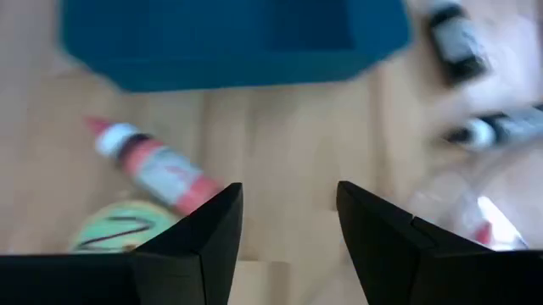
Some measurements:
Q: Would it be wrong to say the red-and-white bottle located at x=153, y=170 is in the right half of the picture?
A: yes
Q: If x were measured leftward from the right edge, which of the red-and-white bottle located at x=153, y=170 and the image centre would have the higher x, the object or the centre?
A: the object
Q: If only the green donut located at x=120, y=229 can be moved, which way, right or left, should it go in the camera image to line up with the gripper?
A: right
